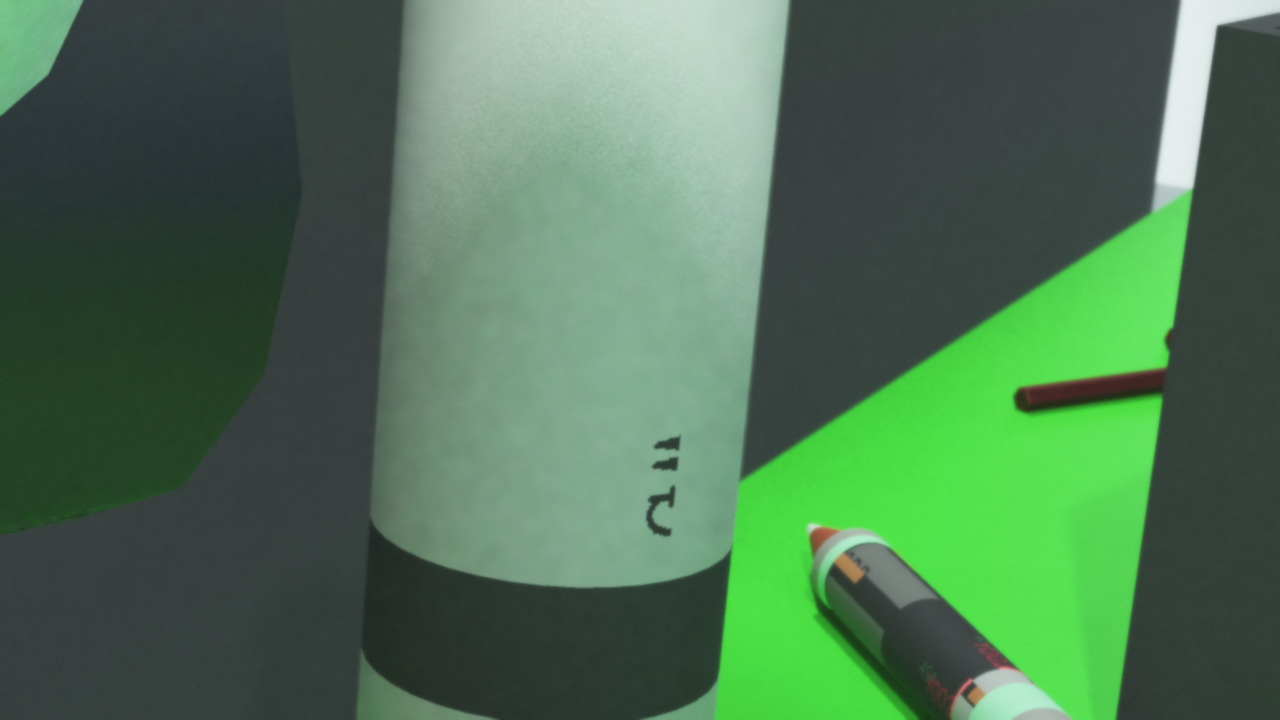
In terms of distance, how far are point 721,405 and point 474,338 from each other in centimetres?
3.7

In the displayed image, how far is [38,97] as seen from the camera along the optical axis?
0.570 ft

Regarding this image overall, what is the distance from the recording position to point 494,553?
1.280 ft

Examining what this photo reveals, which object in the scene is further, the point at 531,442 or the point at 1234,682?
the point at 1234,682

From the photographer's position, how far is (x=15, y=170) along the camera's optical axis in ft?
0.566

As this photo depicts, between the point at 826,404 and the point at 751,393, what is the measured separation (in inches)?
3.14

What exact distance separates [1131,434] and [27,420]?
469mm

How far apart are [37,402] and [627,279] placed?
203 millimetres

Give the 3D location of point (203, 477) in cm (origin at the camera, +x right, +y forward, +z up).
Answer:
(-9.8, 64.1, -2.6)

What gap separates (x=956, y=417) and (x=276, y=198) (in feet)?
1.477

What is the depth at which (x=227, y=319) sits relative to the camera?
0.621ft

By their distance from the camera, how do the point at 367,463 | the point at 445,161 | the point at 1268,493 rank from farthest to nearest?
the point at 367,463
the point at 1268,493
the point at 445,161

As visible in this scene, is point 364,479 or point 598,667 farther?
point 364,479

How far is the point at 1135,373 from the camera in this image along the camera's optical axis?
65.5 cm

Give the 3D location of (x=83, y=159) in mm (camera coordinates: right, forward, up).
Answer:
(-34, 176, 12)

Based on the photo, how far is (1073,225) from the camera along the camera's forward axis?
1.300 meters

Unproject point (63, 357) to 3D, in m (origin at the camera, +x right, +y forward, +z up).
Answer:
(-0.037, 0.180, 0.000)

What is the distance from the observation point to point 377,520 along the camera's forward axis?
406mm

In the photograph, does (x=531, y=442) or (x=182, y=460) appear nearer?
(x=182, y=460)

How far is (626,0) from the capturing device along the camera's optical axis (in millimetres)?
368

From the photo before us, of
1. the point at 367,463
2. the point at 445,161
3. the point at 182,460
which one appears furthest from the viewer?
the point at 367,463

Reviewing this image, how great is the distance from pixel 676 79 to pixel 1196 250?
0.087 metres

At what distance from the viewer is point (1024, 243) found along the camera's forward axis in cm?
123.0
